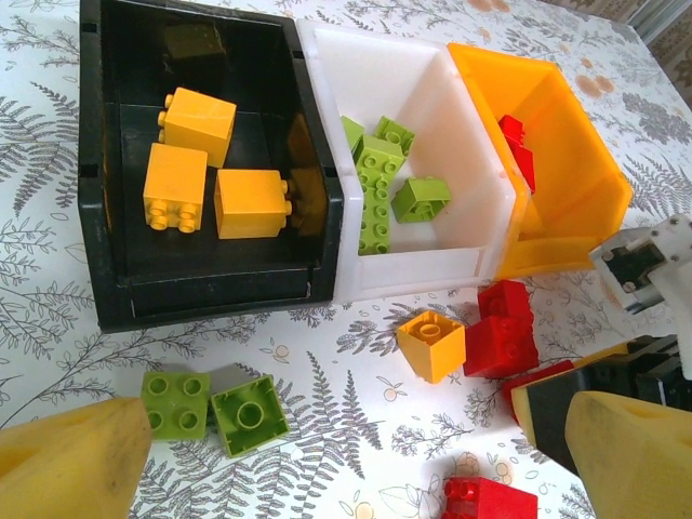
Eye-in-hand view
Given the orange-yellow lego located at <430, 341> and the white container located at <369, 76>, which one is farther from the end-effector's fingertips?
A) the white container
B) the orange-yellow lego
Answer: A
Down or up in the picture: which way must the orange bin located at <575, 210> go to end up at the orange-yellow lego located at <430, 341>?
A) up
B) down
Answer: B
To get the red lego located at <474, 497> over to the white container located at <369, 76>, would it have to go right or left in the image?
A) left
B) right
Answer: A
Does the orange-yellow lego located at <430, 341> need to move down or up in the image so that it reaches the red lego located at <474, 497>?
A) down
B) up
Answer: A
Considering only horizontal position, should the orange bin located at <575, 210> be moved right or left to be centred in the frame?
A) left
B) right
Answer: A
